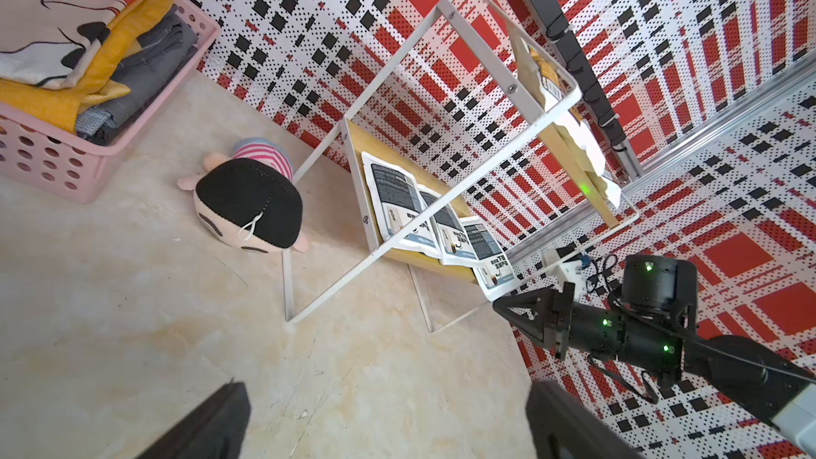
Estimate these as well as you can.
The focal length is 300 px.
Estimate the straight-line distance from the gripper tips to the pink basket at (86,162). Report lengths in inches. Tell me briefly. 12.0 inches from the fingertips.
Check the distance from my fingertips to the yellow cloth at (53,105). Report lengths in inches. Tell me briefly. Something like 12.7 inches.
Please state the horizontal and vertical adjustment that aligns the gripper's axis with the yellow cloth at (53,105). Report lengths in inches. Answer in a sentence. It's 10.1 inches to the left and 2.3 inches up.
